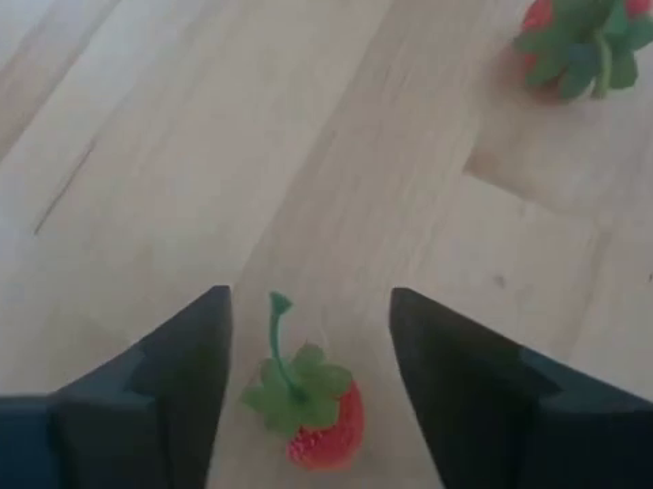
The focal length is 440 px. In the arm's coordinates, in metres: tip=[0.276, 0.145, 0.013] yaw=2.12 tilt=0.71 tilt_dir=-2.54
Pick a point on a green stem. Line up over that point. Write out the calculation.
Green stem: pixel (275, 332)
Spot straight below the gripper: (301, 328)
Error right in the picture ≈ -0.007 m
Error up in the picture ≈ 0.000 m
Picture right, in the arm's axes = (cos(yaw), sin(yaw)) = (cos(2.12), sin(2.12)) = (-0.522, 0.853)
Picture up, in the arm's axes = (-sin(yaw), cos(yaw)) = (-0.853, -0.522)
Move = error right × picture right + error up × picture up = -0.007 × (-0.522, 0.853) + 0.000 × (-0.853, -0.522) = (0.004, -0.006) m
Goal = tip + move = (0.276, 0.145) + (0.004, -0.006) = (0.280, 0.139) m
Distance to move = √(0.004² + (-0.006)²) = 0.007 m
Lined up before moving (within 0.02 m)? 0.007 < 0.02, so yes
